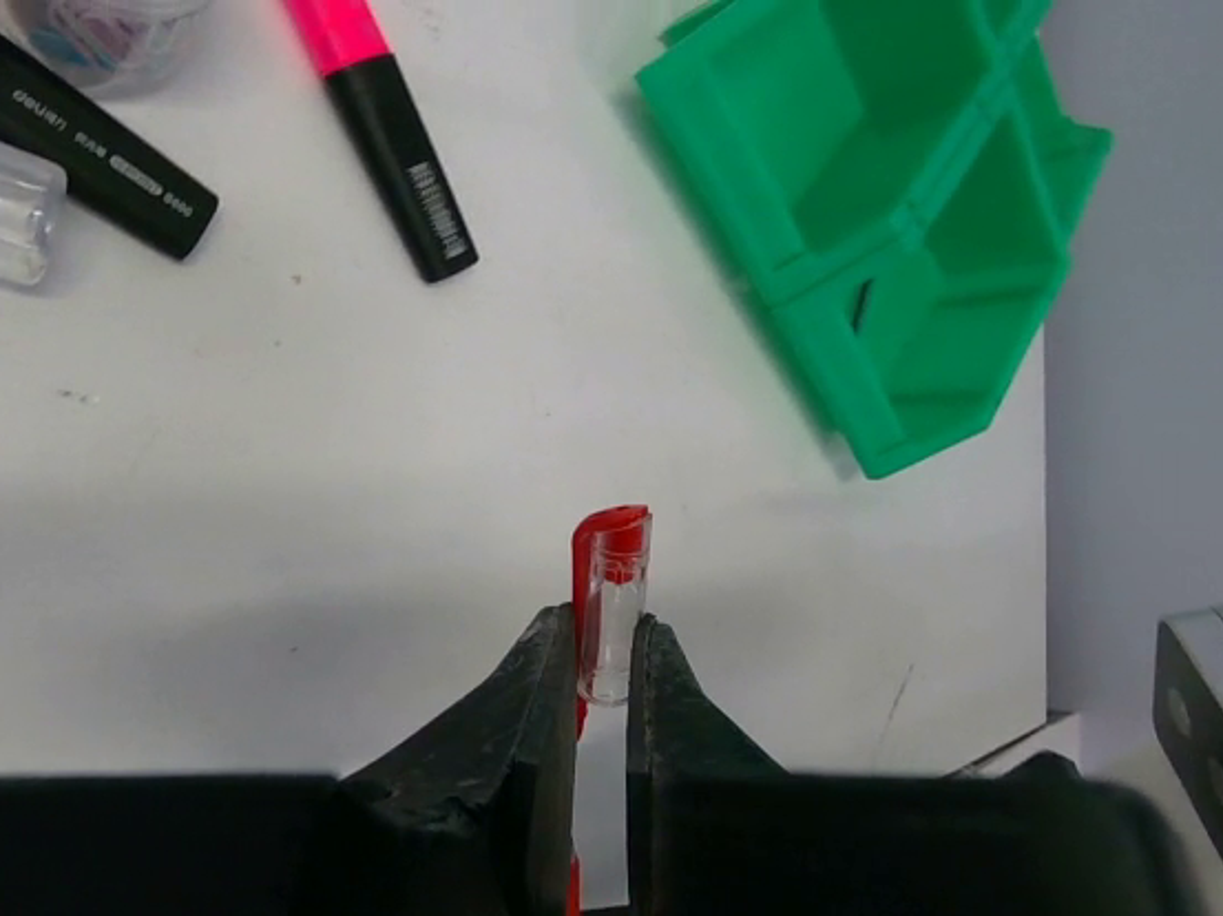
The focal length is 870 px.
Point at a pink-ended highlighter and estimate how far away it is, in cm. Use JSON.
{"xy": [343, 38], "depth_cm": 27.7}
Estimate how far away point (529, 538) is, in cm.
35.0
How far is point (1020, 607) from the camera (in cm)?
67.0
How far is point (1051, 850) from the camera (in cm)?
3.2
